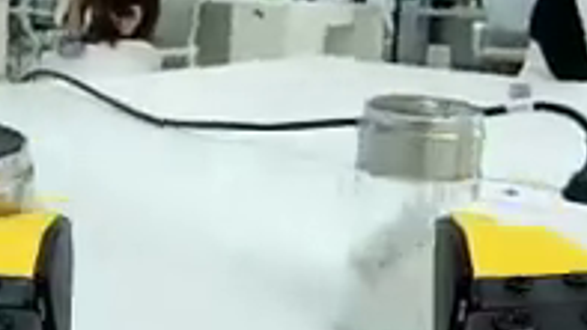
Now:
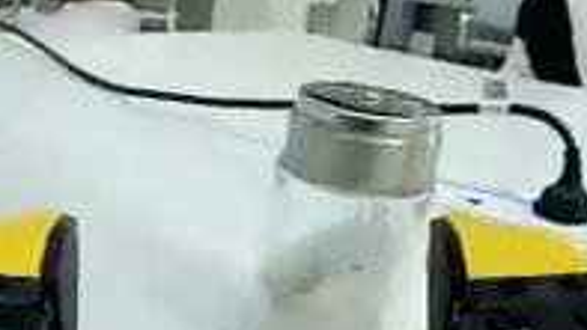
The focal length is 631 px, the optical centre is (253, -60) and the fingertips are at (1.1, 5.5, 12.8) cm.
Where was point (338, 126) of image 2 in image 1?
[404, 128]
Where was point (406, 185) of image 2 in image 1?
[460, 172]
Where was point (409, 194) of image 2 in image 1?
[463, 179]
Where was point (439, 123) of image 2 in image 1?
[481, 121]
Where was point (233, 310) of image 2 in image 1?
[310, 297]
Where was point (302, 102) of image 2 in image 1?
[369, 114]
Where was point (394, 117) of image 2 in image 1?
[448, 118]
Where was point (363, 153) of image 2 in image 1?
[428, 147]
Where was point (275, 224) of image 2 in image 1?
[360, 214]
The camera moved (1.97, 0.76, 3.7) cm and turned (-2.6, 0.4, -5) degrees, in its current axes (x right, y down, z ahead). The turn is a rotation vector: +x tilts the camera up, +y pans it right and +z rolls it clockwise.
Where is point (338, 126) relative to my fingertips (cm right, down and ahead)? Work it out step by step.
Same point in image 1: (404, 128)
Lens distortion: too large to triangulate
Estimated depth ≈ 15.8 cm
Right of the camera ≈ 2.2 cm
Down from the camera ≈ 4.9 cm
From the fingertips = (right, down, depth) - fingertips = (2.2, 4.9, 15.8) - (1.1, 5.5, 12.8) = (1.1, -0.6, 3.0) cm
Would the fingertips close on that exact spot? no
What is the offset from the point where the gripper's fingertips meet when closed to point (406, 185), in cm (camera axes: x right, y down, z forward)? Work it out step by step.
Same point in image 1: (460, 172)
Lens distortion: too large to triangulate
Estimated depth ≈ 15.4 cm
Right of the camera ≈ 4.0 cm
Down from the camera ≈ 6.5 cm
From the fingertips = (right, down, depth) - fingertips = (4.0, 6.5, 15.4) - (1.1, 5.5, 12.8) = (2.9, 1.0, 2.6) cm
Would the fingertips close on that exact spot? no
